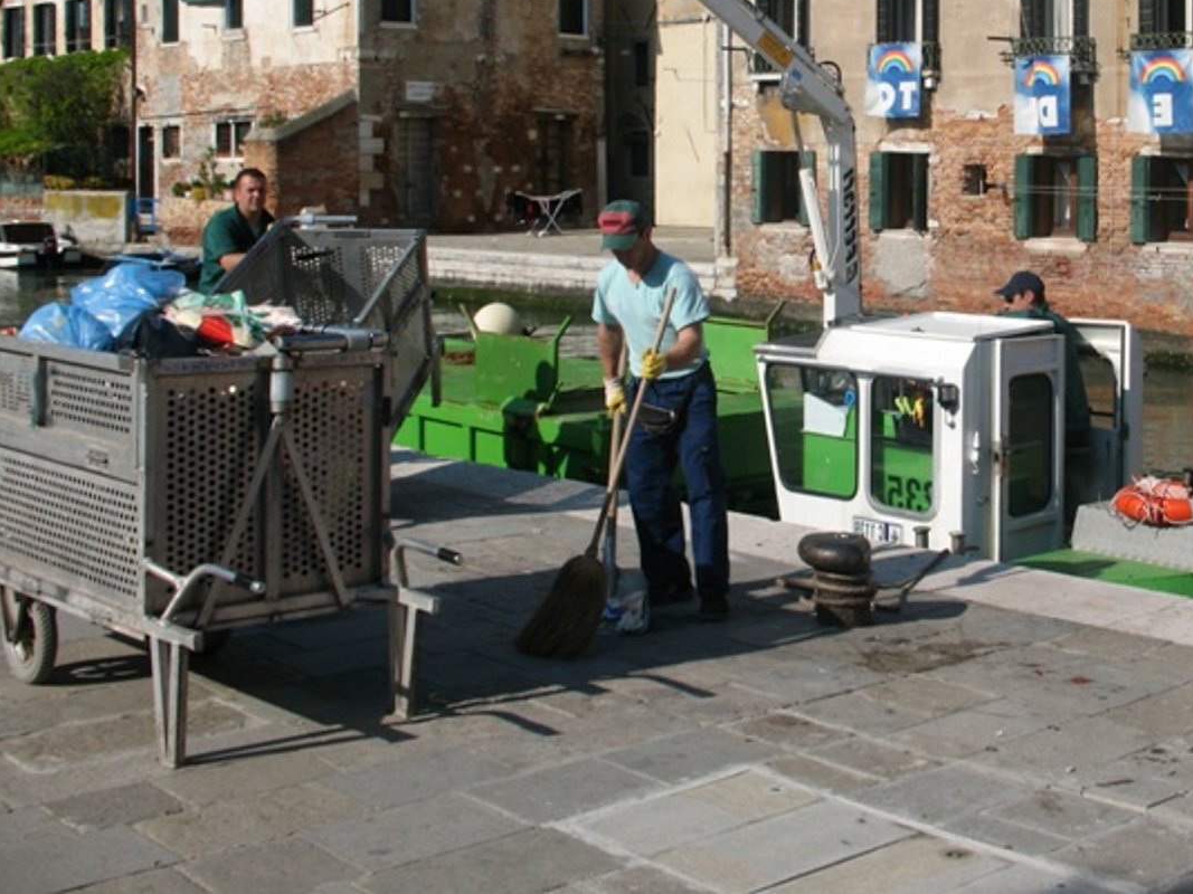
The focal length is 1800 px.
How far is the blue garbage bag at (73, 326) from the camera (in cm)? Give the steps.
Opposite edges: (22, 324), (115, 341)
Real span ≈ 32.7 cm
Apparent span = sqrt((115 - 22)^2 + (341 - 324)^2) = 95 px
Depth = focal length * real span / apparent span = 1800 * 32.7 / 95 = 619.6 cm
